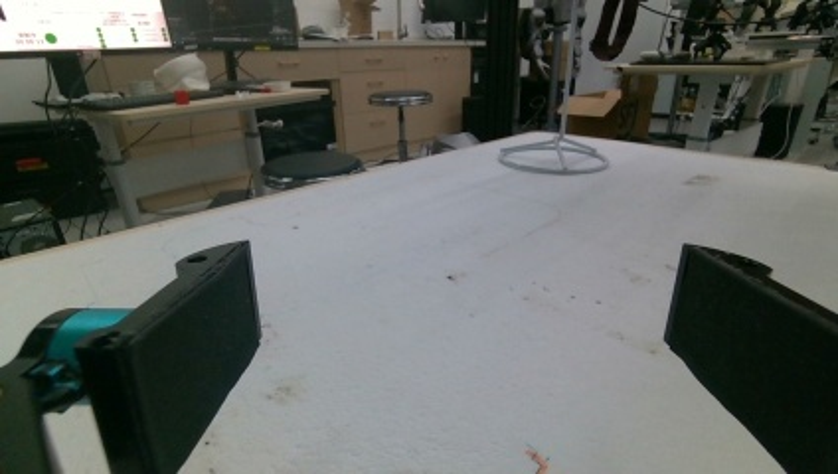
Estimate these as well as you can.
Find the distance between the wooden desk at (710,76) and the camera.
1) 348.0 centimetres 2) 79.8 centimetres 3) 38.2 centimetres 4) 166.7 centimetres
4
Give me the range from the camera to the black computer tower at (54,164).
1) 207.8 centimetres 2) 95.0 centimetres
1
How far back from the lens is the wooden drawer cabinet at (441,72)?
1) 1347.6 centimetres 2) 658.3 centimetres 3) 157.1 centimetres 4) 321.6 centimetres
4
